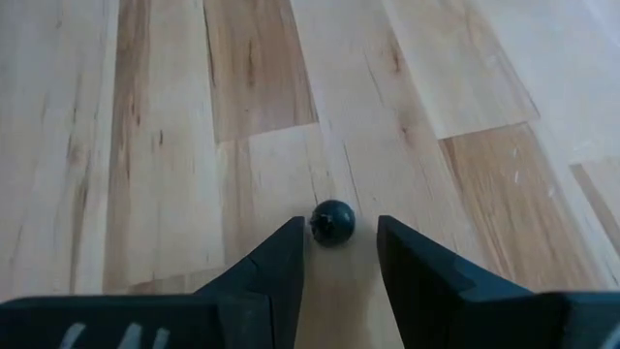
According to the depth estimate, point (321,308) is 4.2 in from the camera.
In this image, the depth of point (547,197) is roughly 4.6 in.
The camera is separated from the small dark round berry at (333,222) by 4.2 in.
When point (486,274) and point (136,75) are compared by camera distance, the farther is point (136,75).
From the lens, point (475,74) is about 5.5 in away.
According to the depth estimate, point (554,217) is 4.5 in from the camera.
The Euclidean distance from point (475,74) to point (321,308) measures 4.6 in.
